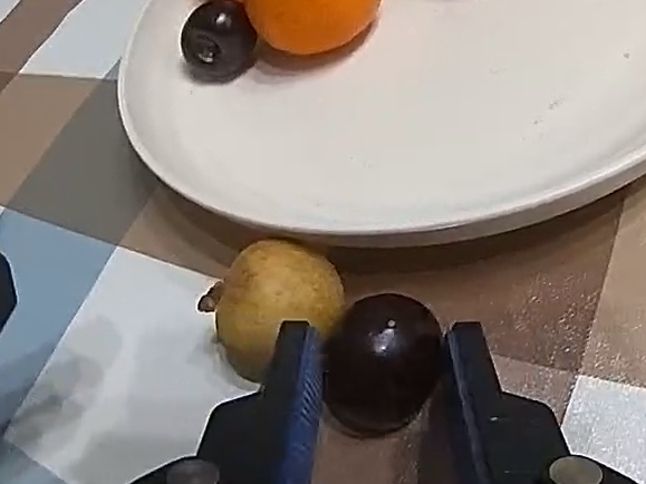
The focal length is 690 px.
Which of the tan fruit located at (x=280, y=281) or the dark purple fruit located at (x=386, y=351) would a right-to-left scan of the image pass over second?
The tan fruit.

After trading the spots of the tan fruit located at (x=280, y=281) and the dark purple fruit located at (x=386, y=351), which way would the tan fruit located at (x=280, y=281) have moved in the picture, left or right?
Right.

